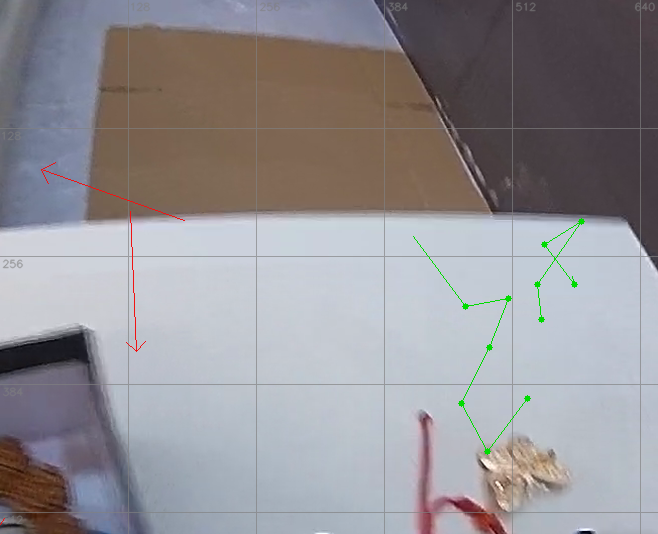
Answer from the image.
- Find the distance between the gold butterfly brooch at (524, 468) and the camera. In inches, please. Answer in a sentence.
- The gold butterfly brooch at (524, 468) has a depth from the camera of 9.5 in.
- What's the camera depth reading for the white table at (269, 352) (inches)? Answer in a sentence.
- The range from the camera to the white table at (269, 352) is 9.8 in.
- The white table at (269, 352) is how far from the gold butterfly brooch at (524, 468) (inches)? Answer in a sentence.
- The 3D distance between the gold butterfly brooch at (524, 468) and the white table at (269, 352) comes to 4.6 in.
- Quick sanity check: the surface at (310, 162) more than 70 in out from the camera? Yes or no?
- No.
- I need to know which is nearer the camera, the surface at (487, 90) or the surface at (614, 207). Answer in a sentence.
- Between the surface at (614, 207) and the surface at (487, 90), the nearer to the camera turns out to be the surface at (614, 207).
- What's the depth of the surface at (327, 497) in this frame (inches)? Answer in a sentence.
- From the viewpoint of this photo, the surface at (327, 497) is 8.5 in away.
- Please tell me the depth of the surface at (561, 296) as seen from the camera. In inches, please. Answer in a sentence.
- The camera sees the surface at (561, 296) at a depth of 12.6 in.
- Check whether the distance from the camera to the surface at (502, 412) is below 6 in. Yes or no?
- No.
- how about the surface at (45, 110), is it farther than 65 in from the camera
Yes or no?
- No.
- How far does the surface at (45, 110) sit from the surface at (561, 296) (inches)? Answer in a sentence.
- The 3D distance between the surface at (561, 296) and the surface at (45, 110) comes to 37.9 in.
